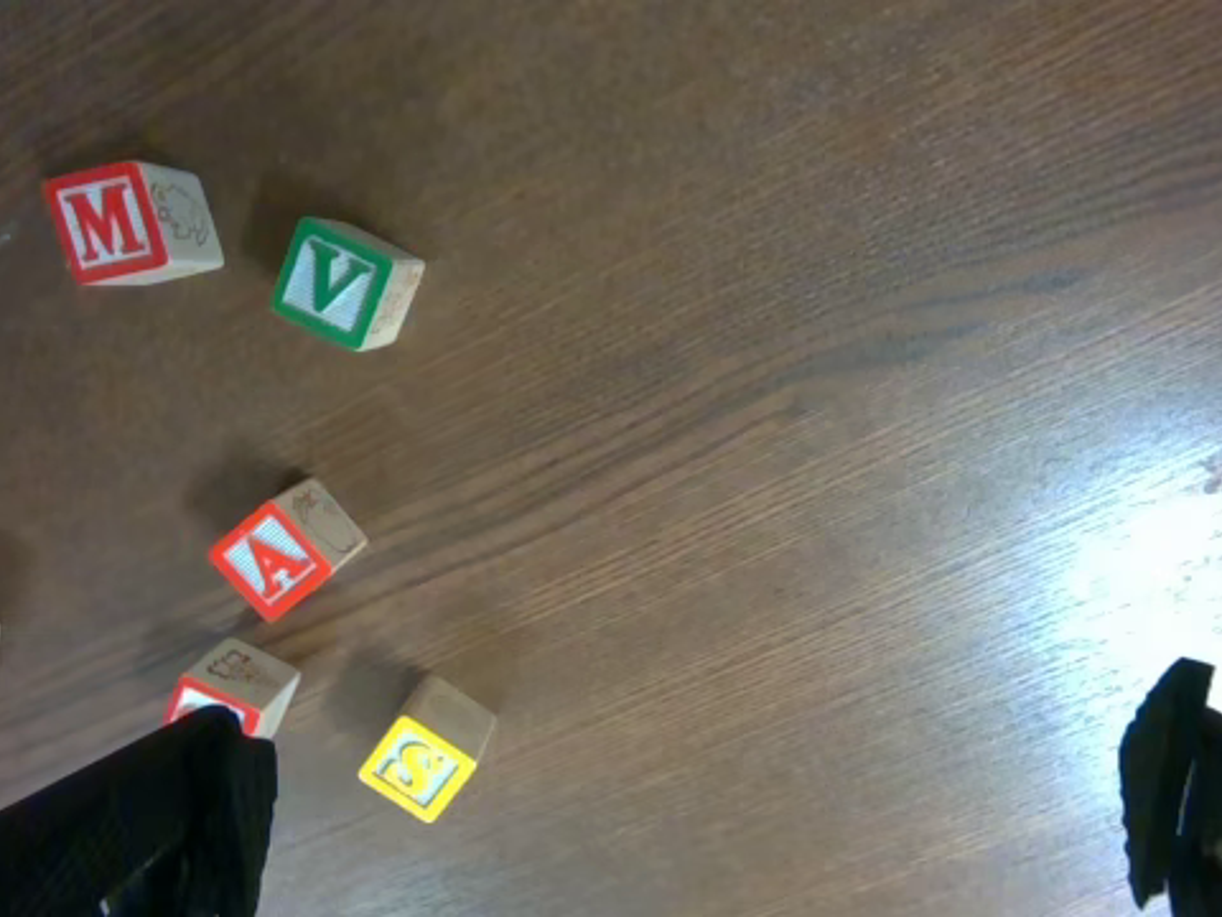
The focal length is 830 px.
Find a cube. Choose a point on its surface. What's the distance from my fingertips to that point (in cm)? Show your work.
Where the fingertips would meet: pixel (652, 760), depth ≈ 9.5 cm
Cube: pixel (133, 220), depth ≈ 23.7 cm
Forward = object depth − fingertip depth = 23.7 − 9.5 = 14.2 cm
Right of the fingertips ≈ -15.1 cm
Down from the fingertips ≈ -10.3 cm
Straight-line distance = √(forward² + right² + down²) = √(14.2² + (-15.1)² + (-10.3)²) = 23.1 cm
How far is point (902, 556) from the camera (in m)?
0.284
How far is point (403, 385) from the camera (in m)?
0.277
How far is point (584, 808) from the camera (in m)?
0.311
